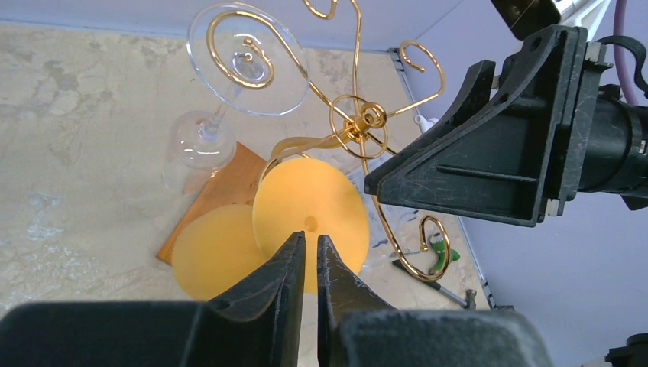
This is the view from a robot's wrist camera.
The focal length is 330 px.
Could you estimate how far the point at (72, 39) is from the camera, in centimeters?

Approx. 46.6 cm

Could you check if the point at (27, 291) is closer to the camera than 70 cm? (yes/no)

Yes

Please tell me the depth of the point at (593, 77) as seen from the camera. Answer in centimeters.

Approx. 16.4 cm

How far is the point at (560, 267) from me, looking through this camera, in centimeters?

Approx. 71.1 cm

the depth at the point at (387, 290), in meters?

Approx. 0.629 m

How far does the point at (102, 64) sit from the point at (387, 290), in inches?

Approx. 23.8 in

